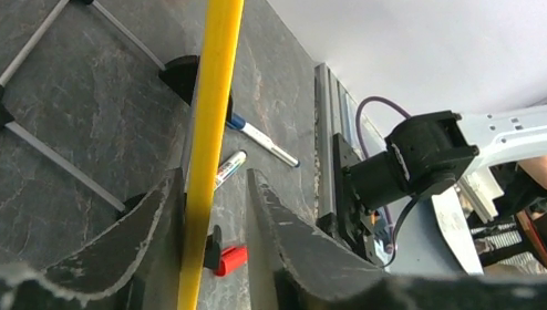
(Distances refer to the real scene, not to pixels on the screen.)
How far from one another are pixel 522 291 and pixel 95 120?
29.5 cm

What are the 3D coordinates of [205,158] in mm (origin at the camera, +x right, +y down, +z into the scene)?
(-16, 1, 107)

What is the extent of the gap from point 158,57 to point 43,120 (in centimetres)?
15.5

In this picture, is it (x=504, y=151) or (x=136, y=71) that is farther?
(x=504, y=151)

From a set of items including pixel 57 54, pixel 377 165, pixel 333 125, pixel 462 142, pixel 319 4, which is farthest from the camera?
pixel 319 4

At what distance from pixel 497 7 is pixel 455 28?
68 millimetres

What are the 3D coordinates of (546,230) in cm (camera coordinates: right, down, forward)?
(163.3, 44.9, 311.6)

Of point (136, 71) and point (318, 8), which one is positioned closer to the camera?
point (136, 71)

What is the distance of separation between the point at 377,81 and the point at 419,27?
0.12 meters

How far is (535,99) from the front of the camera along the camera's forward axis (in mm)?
901

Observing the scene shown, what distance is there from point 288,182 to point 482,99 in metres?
0.56

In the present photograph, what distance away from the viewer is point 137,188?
30.4 cm

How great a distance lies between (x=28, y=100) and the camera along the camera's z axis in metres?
0.26

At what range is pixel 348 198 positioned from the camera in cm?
59.7

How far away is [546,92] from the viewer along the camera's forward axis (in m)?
0.89

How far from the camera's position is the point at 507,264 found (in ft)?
11.54

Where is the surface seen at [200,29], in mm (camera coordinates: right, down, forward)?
(-77, -133, 493)

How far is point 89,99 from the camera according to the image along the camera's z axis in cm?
30.0

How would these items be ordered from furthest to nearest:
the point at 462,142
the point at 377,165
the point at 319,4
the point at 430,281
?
the point at 319,4
the point at 377,165
the point at 462,142
the point at 430,281

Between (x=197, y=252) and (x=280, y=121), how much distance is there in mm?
450

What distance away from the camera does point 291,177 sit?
51.7cm

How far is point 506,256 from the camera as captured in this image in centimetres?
348.5

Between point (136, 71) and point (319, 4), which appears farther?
point (319, 4)
